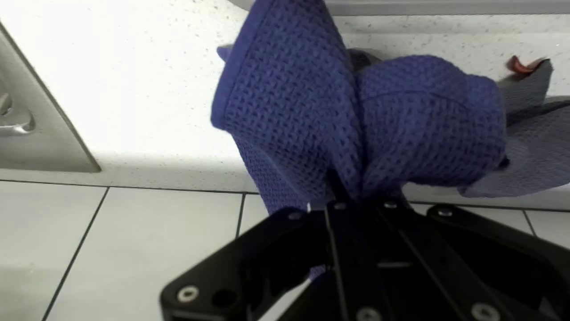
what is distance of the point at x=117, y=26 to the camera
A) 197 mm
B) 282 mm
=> B)
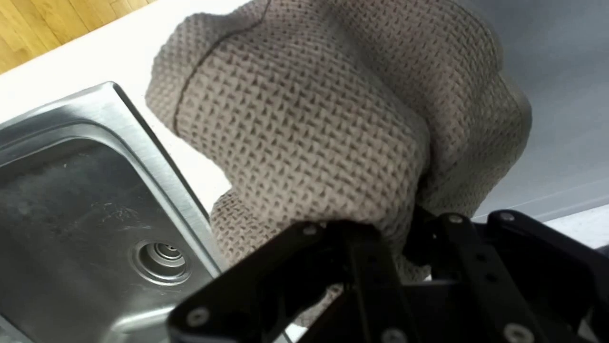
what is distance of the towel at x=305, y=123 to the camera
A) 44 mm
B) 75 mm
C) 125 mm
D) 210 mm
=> C)
